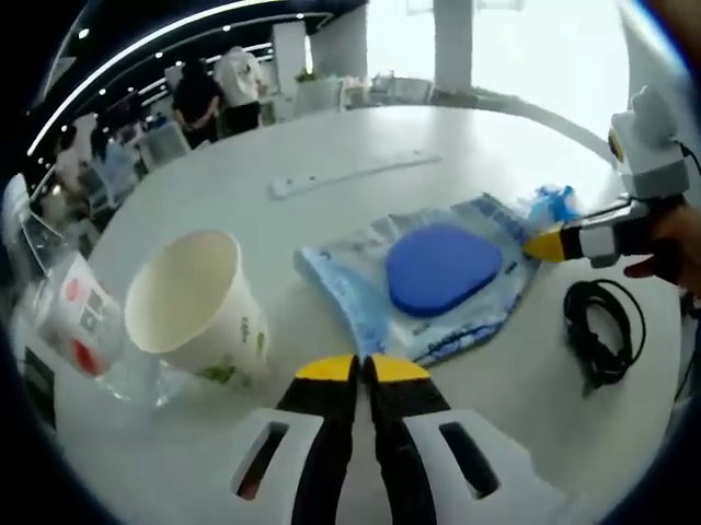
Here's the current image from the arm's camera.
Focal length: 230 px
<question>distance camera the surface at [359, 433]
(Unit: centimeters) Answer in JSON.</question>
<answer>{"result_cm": 9.8}</answer>
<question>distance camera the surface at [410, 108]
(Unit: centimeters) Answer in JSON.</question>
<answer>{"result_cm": 80.5}</answer>
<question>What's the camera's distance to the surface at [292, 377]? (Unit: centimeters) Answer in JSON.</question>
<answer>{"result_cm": 12.2}</answer>
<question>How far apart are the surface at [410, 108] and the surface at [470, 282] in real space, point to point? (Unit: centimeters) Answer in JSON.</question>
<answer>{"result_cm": 91.5}</answer>
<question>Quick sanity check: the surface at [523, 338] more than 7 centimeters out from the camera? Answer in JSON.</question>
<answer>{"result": true}</answer>
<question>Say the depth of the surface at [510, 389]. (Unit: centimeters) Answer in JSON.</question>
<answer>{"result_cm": 10.5}</answer>
